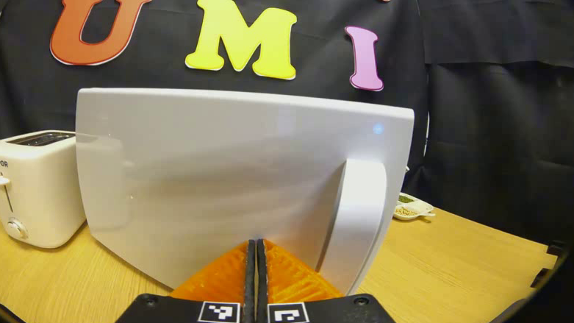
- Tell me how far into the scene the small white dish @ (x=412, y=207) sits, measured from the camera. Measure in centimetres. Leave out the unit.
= 53.8
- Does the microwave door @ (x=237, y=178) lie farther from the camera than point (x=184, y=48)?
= no
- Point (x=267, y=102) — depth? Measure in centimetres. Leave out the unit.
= 13.4
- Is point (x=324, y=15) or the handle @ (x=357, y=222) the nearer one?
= handle @ (x=357, y=222)
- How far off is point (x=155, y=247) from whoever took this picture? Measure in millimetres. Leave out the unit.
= 182
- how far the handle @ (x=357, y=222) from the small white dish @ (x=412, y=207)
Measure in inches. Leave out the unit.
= 20.5
